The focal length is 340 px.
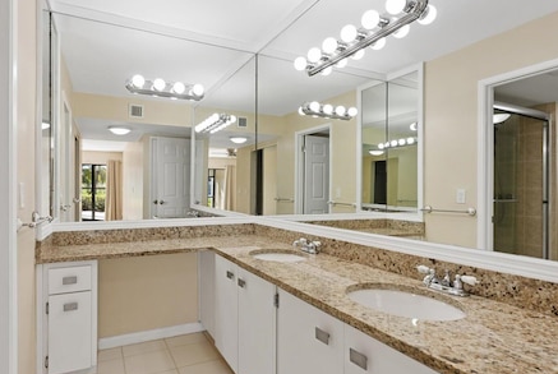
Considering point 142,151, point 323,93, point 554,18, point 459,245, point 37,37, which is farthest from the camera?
point 142,151

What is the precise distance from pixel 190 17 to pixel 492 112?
2137 mm

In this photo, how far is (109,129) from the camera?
107 inches

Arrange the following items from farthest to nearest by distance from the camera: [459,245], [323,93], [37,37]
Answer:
[323,93]
[37,37]
[459,245]

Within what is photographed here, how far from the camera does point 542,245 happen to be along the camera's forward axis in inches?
47.0

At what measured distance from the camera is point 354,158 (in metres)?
2.18

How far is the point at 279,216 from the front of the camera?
2777 millimetres

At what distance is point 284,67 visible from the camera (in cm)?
278

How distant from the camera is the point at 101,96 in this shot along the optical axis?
2.72 meters

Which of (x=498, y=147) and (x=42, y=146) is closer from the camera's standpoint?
(x=498, y=147)

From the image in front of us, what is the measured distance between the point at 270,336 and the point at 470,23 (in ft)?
5.27

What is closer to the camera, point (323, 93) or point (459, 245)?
point (459, 245)

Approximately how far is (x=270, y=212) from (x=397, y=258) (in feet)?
4.53

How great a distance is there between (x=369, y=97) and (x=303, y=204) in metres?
0.91

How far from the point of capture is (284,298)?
1540 mm

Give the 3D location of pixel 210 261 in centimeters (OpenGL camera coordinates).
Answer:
(-55, -59, -269)

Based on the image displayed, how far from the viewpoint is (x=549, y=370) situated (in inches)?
31.4

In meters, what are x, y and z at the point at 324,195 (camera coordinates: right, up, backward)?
(0.31, -0.06, -2.40)

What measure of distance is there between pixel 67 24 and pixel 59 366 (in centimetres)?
231

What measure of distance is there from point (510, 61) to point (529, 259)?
2.27 feet

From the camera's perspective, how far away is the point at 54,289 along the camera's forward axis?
6.34 ft

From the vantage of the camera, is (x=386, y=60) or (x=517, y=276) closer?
(x=517, y=276)

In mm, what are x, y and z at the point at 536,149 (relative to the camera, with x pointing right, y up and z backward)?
(879, 126, -1245)
